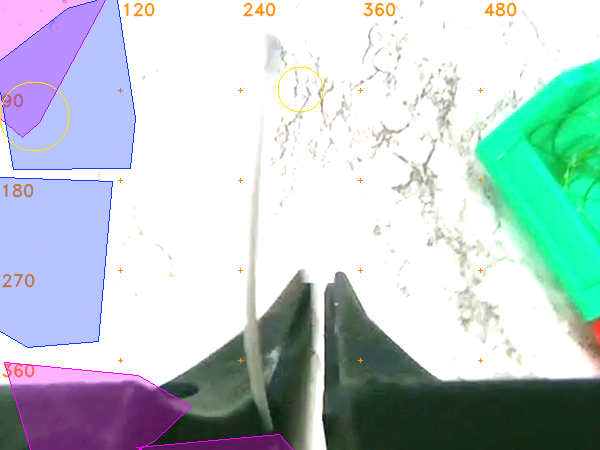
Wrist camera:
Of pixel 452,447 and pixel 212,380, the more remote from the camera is pixel 212,380.
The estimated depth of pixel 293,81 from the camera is thirty-nine centimetres.
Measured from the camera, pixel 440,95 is thirty-eight centimetres away.
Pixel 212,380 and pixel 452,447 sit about five centimetres from each other.
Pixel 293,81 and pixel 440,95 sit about ten centimetres from each other.
